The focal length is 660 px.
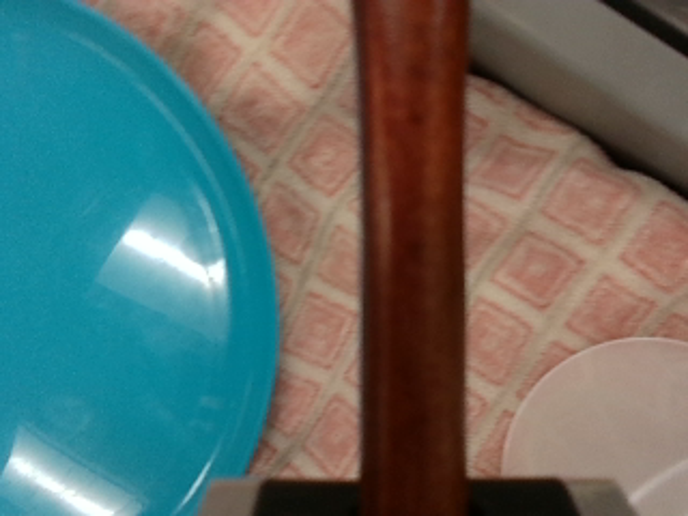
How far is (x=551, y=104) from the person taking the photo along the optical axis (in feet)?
0.550

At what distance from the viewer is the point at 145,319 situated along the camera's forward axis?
0.179 metres

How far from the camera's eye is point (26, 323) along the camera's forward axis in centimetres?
18.3

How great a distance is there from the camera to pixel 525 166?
17.0cm

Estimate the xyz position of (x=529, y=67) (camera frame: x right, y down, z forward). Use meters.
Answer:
(0.041, -0.045, 0.156)

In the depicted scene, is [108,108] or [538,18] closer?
[538,18]

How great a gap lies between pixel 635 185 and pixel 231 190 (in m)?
0.101

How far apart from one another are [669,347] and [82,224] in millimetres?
157

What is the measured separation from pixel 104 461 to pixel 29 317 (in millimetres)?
45

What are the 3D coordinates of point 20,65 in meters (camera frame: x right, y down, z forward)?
(-0.087, -0.050, 0.172)

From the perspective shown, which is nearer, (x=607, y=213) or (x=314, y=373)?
(x=607, y=213)

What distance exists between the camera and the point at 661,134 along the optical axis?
148 mm

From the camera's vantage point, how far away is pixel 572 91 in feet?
0.507

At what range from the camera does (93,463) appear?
0.609 feet

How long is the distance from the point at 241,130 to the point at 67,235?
55 mm

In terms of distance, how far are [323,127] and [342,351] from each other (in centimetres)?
6.2

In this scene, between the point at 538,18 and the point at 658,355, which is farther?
the point at 658,355

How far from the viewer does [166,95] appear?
0.543ft

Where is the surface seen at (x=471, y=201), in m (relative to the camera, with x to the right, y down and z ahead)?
(0.030, -0.015, 0.170)

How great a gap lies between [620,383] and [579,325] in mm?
17

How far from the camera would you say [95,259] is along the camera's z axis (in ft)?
0.586
